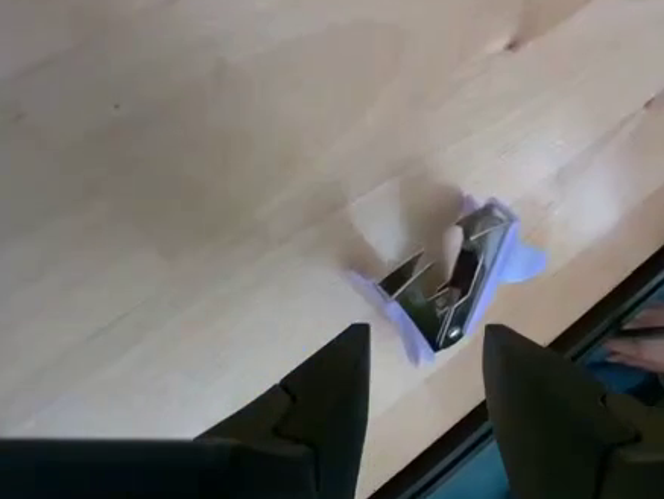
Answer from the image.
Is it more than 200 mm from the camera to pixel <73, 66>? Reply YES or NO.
NO
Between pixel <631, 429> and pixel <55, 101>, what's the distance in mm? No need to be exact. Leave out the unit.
106
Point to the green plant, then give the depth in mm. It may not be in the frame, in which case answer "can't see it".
can't see it
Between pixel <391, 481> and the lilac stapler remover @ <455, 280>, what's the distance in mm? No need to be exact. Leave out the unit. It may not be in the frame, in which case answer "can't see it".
125
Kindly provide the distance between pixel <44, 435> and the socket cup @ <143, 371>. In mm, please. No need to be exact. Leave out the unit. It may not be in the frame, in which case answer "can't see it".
can't see it
